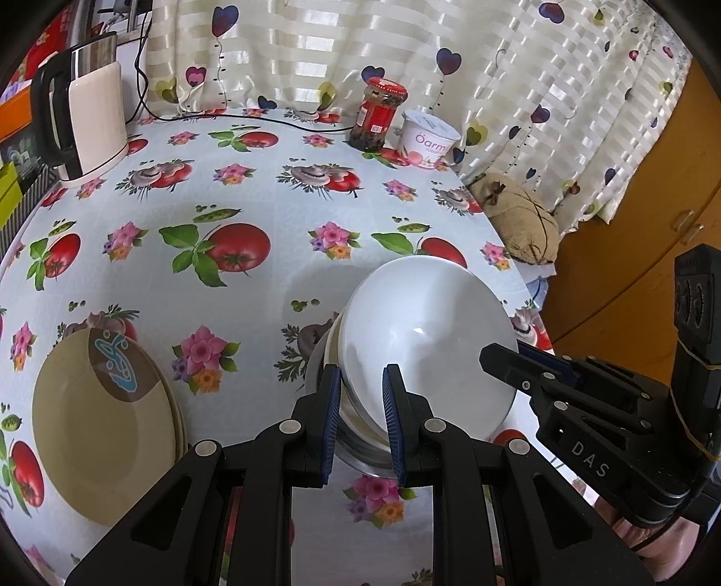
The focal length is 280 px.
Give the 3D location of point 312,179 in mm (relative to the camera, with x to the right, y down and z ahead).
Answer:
(-64, -169, 352)

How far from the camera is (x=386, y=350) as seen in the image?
0.18 m

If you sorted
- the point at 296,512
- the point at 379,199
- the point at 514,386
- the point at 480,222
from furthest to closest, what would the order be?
the point at 480,222 > the point at 379,199 > the point at 296,512 > the point at 514,386

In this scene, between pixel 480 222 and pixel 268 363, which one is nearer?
pixel 268 363

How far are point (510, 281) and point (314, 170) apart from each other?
32.4cm

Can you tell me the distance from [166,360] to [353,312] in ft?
0.53

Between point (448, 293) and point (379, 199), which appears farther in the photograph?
point (379, 199)

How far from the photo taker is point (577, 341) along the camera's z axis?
30.56 inches

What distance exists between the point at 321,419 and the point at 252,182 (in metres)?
0.33

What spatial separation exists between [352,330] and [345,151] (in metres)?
0.39

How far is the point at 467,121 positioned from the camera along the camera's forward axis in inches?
17.78

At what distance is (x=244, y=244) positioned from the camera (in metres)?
0.26

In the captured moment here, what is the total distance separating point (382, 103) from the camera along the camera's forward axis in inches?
14.16

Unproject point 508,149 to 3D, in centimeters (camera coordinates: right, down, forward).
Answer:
(42.3, -43.3, 61.3)

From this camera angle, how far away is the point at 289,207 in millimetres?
308

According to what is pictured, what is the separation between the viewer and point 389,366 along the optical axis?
0.389 ft

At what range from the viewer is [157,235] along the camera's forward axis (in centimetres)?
23.5

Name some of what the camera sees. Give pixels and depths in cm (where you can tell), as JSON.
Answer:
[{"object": "red-lidded jar", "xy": [379, 117], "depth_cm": 38.5}, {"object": "fruit-and-flower cloth", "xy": [235, 253], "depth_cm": 25.3}, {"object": "kettle", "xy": [86, 117]}, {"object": "yoghurt tub", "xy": [428, 142], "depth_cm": 41.8}, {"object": "large white bowl", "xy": [424, 334], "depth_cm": 18.8}]
